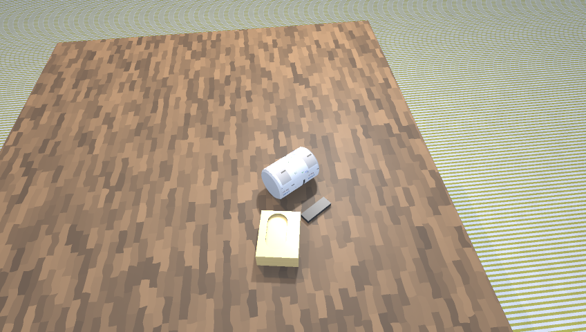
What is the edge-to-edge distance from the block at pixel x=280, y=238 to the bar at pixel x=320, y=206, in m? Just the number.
0.008
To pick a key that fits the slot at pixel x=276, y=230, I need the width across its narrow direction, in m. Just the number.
0.040
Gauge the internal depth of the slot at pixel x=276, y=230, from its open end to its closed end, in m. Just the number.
0.007
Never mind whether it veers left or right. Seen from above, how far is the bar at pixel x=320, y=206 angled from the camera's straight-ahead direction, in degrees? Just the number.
49
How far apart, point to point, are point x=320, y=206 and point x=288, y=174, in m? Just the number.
0.097
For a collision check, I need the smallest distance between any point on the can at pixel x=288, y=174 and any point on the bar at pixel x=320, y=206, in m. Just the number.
0.048
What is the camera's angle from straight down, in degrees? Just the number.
41
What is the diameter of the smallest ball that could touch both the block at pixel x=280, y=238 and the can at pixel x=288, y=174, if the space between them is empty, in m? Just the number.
0.039
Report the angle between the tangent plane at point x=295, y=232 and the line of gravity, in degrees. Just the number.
90
